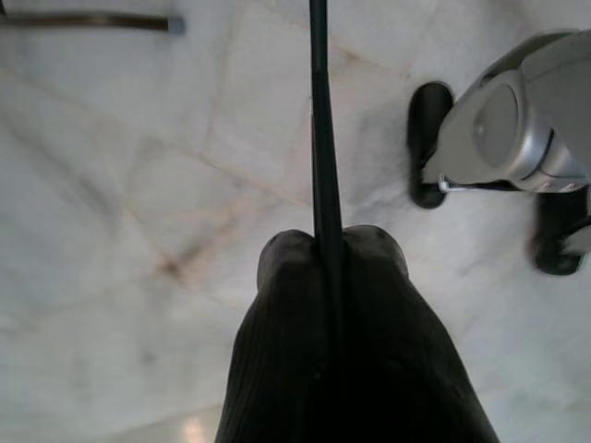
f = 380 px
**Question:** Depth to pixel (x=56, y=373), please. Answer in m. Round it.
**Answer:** 0.86 metres

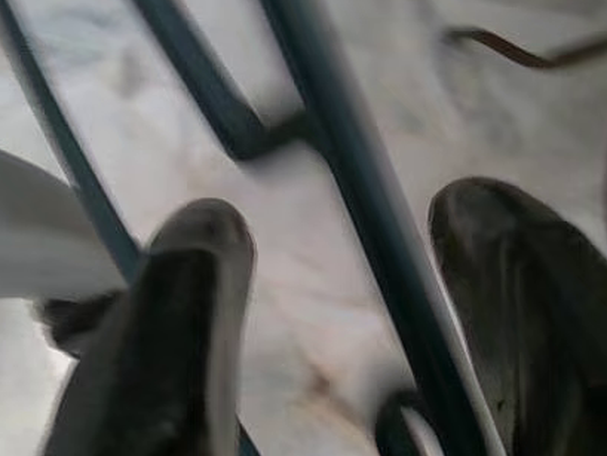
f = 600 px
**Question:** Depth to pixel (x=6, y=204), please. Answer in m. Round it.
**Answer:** 0.32 metres

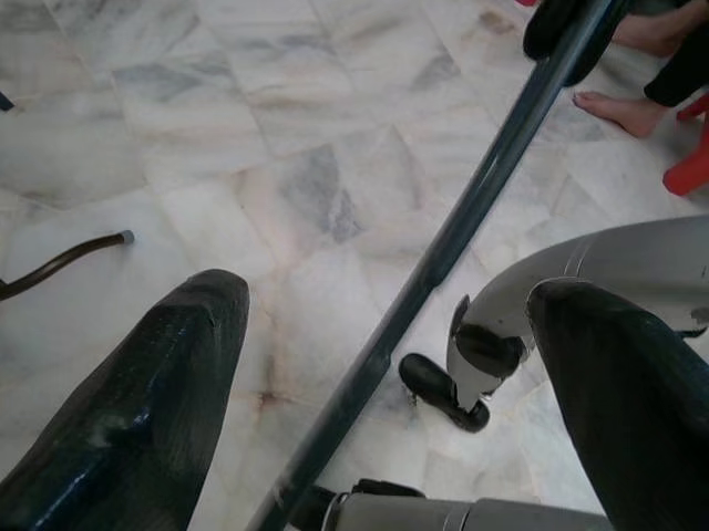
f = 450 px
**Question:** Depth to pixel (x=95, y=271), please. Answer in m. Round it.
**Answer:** 0.85 metres

